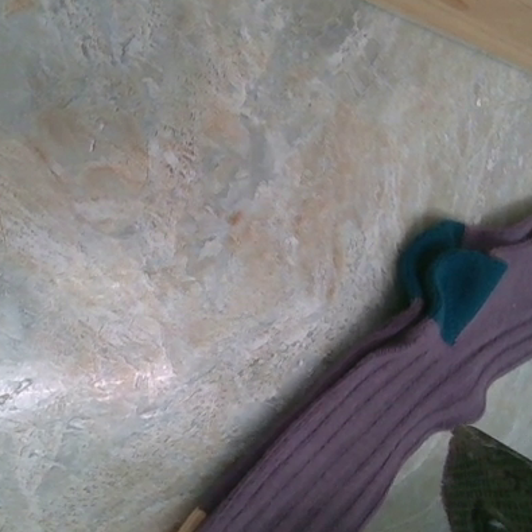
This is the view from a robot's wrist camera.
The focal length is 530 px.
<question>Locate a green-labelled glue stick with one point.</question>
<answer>Not in view</answer>
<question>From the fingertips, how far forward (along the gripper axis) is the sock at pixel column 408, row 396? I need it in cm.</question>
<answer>11</answer>
